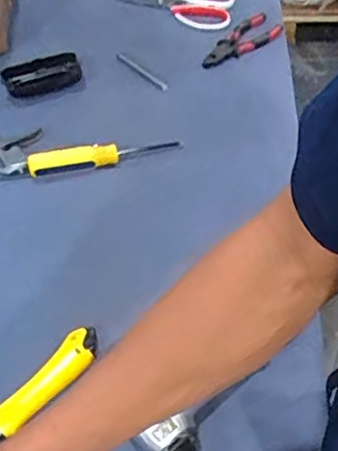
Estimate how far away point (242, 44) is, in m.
0.903
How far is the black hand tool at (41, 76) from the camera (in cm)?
84.6
